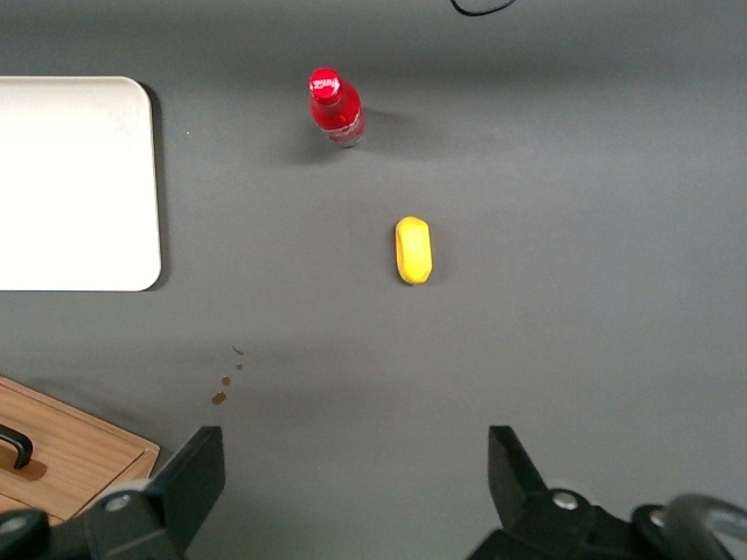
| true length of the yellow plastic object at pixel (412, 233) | 82 mm |
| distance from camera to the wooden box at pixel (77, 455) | 536 mm |
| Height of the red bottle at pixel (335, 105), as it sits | 177 mm |
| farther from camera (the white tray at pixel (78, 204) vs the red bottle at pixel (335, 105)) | The white tray |
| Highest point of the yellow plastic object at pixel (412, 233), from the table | 44 mm |
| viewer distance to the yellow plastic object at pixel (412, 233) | 534 mm |
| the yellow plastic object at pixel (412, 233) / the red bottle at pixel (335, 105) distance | 181 mm |
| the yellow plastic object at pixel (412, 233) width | 39 mm |
